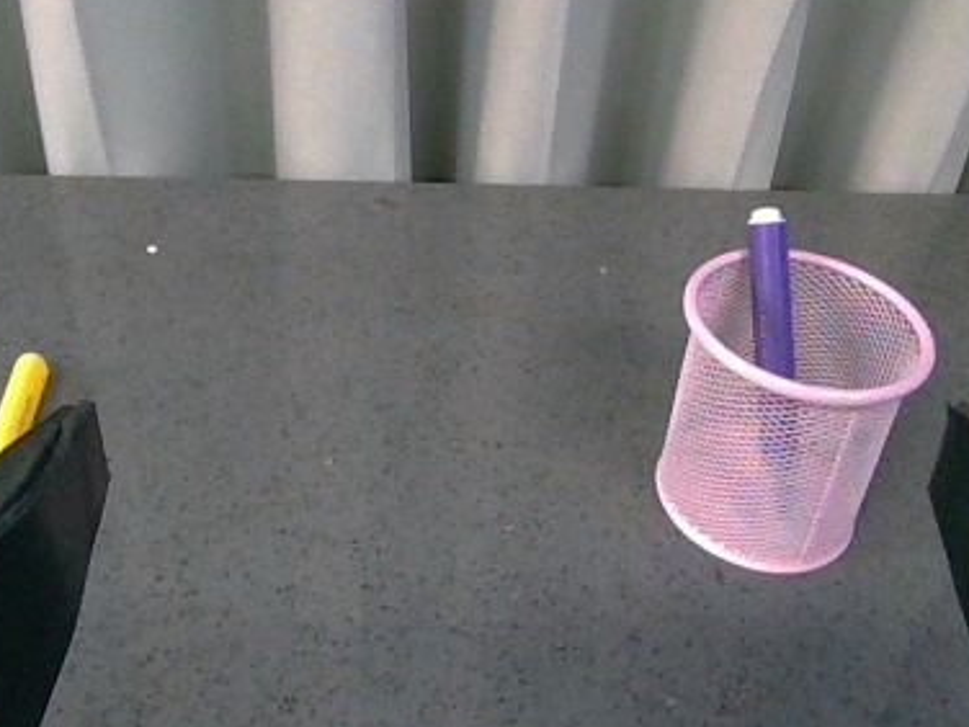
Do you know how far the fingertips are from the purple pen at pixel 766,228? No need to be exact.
approx 13 inches

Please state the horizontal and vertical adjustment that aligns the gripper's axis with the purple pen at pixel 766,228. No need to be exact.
5 inches to the right, 5 inches down

